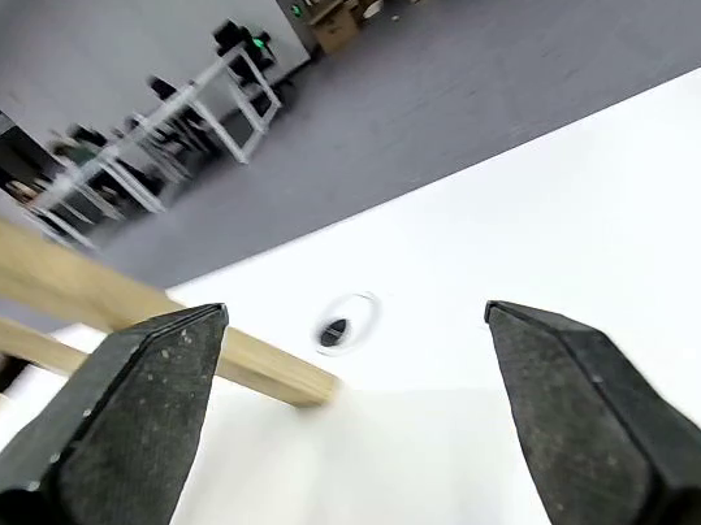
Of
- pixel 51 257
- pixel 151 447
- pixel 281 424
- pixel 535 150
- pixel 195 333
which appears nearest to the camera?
pixel 151 447

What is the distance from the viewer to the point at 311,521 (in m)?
0.195

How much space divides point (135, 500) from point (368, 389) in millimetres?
192

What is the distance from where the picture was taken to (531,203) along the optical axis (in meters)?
0.301

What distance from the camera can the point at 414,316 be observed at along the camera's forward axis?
0.273 metres

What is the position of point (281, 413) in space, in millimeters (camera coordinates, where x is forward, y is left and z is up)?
(260, 46, -102)

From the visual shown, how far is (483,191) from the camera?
1.113 feet

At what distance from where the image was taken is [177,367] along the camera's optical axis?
78 mm

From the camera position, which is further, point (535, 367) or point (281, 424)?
point (281, 424)

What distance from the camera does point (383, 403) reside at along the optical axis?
0.757 ft

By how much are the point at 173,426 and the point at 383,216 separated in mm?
328

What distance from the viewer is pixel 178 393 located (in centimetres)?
7.7

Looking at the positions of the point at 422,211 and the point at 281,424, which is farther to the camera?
the point at 422,211

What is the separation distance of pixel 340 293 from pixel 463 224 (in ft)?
0.381

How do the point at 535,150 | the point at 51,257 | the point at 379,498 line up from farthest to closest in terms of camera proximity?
the point at 535,150 > the point at 379,498 > the point at 51,257

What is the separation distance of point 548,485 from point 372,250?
292mm

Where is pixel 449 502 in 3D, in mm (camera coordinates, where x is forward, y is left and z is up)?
(172, -45, -109)

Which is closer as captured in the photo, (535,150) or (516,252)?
(516,252)

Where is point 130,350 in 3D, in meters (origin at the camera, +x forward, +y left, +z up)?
(0.069, 0.038, -0.015)

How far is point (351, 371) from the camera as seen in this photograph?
0.261m

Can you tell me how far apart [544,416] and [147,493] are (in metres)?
0.071

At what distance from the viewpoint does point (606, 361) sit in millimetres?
62
